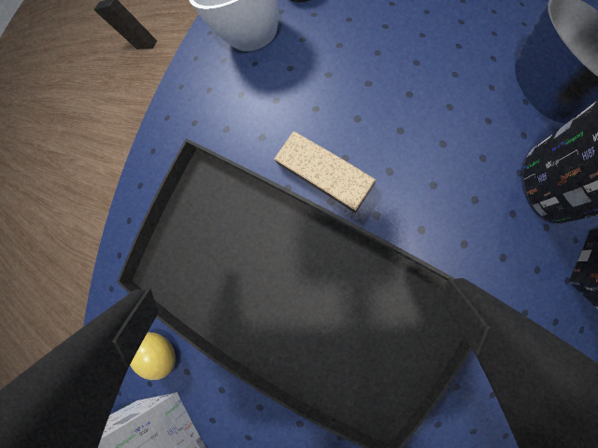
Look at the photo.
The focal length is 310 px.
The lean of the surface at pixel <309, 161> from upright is 90 deg.
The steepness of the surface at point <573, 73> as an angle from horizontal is 89 deg.
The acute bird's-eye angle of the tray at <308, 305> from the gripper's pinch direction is 31 deg.
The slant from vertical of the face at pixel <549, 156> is 0 deg.
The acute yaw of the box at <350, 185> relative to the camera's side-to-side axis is 35 deg.
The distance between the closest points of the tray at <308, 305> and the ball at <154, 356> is 1.3 centimeters.
